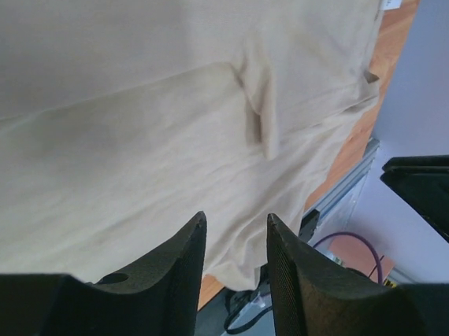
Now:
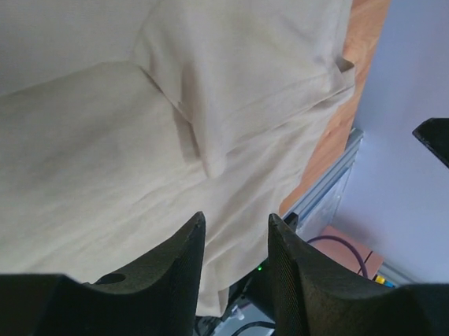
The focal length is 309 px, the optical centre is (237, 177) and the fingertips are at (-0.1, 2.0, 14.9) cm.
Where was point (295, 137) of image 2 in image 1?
[326, 137]
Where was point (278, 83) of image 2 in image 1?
[320, 88]
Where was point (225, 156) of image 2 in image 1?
[279, 143]
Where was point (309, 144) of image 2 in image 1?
[336, 145]
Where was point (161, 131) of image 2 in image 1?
[236, 118]
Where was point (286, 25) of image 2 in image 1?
[330, 42]
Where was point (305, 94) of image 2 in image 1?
[338, 99]
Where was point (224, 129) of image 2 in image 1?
[280, 121]
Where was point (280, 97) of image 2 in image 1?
[319, 100]
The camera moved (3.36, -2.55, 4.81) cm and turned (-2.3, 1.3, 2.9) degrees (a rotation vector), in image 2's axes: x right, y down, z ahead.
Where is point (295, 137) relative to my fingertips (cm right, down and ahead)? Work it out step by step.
In image 1: (326, 137)
Lens distortion: small
Corrected for the turn = (326, 137) rotated by (2.3, -1.3, -2.9) degrees = (317, 120)
Shift in x = 317 - 295 = 22 px
Pixels from centre = 317 - 237 = 80 px
Depth = (focal length * move right - pixels from centre * move ahead) / shift = (309 * 3.36 - 80 * 4.81) / 22 = (1038.24 - 384.8) / 22 = 653.44 / 22 = 29.7 cm
Right of the camera = (x - centre x) * depth / focal length = (295 - 237) * 29.7 / 309 = 5.6 cm
Down from the camera = (y - centre y) * depth / focal length = (137 - 177) * 29.7 / 309 = -3.8 cm
From the fingertips = (right, down, depth) - fingertips = (5.6, -3.8, 29.7) - (-0.1, 2.0, 14.9) = (5.7, -5.8, 14.8) cm
Would the fingertips close on that exact spot? no
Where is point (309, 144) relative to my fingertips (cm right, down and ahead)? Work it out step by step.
In image 1: (336, 145)
Lens distortion: small
Corrected for the turn = (336, 145) rotated by (2.3, -1.3, -2.9) degrees = (327, 128)
Shift in x = 327 - 309 = 18 px
Pixels from centre = 327 - 237 = 90 px
Depth = (focal length * move right - pixels from centre * move ahead) / shift = (309 * 3.36 - 90 * 4.81) / 18 = (1038.24 - 432.9) / 18 = 605.34 / 18 = 33.6 cm
Right of the camera = (x - centre x) * depth / focal length = (309 - 237) * 33.6 / 309 = 7.8 cm
Down from the camera = (y - centre y) * depth / focal length = (144 - 177) * 33.6 / 309 = -3.6 cm
From the fingertips = (right, down, depth) - fingertips = (7.8, -3.6, 33.6) - (-0.1, 2.0, 14.9) = (7.9, -5.6, 18.7) cm
Would the fingertips close on that exact spot? no
